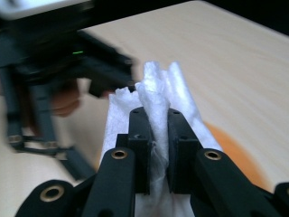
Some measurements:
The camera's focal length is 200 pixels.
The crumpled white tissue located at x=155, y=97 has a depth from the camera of 10.1 centimeters.
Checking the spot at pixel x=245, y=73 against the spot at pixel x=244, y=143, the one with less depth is the spot at pixel x=244, y=143.
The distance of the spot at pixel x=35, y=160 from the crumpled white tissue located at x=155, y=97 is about 20.9 centimeters.
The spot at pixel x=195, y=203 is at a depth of 7.2 centimeters.
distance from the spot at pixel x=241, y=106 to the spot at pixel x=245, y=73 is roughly 8.8 centimeters
